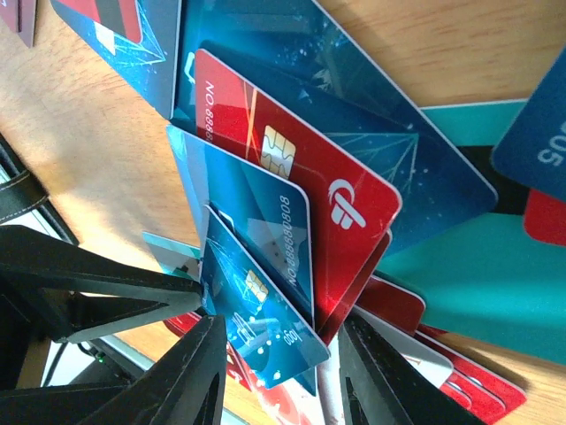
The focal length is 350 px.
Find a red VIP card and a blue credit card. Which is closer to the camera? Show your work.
Red VIP card: pixel (545, 212), depth: about 5.1 cm
Blue credit card: pixel (270, 334), depth: about 11.3 cm
Depths: 5.1 < 11.3
Answer: red VIP card
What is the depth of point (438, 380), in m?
0.09
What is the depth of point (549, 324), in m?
0.06
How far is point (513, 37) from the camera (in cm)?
4.5
